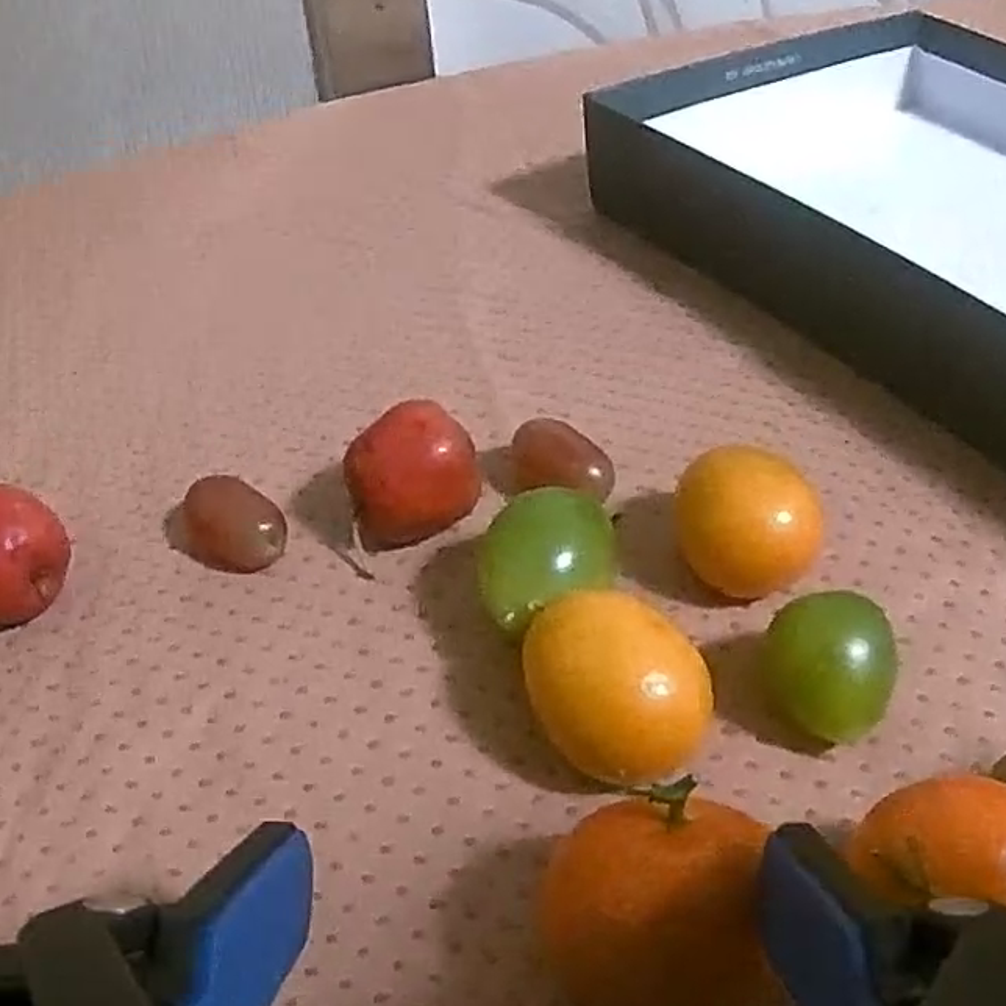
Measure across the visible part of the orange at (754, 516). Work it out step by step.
Real size ~ 3.1 cm
Endpoints: (677, 543), (816, 496)
Size in the image = sqrt((816 - 677)**2 + (543 - 496)**2) = 147 px
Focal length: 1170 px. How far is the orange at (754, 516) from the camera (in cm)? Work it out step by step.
Depth = focal length * real size / size in the image = 1170 * 3.1 / 147 = 24.7 cm
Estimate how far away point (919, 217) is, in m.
0.37
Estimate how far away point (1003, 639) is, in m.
0.24
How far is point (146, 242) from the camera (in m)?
0.40
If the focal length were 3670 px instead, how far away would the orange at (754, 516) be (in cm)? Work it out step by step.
Depth = focal length * real size / size in the image = 3670 * 3.1 / 147 = 77.4 cm
